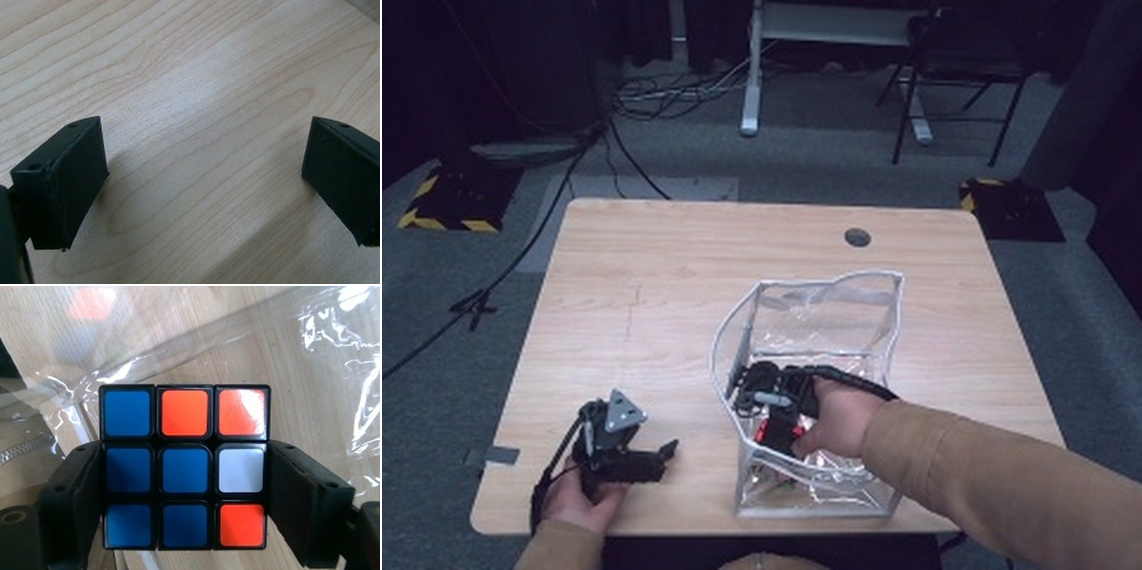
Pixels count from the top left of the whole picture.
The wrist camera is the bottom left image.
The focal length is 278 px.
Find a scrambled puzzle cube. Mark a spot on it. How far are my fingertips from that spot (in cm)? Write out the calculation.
Where the fingertips would meet: at (180, 454), depth: about 11.2 cm
Scrambled puzzle cube: at (184, 468), depth: about 9.3 cm
Ahead = object depth - fingertip depth = 9.3 - 11.2 = -1.9 cm
Right of the fingertips: about 0.0 cm
Down from the fingertips: about 0.4 cm
Straight-line distance = sqrt(ahead^2 + right^2 + down^2) = sqrt((-1.9)^2 + 0.0^2 + 0.4^2) = 1.9 cm
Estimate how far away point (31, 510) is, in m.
0.067
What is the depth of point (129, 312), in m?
0.152
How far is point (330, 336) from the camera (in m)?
0.141
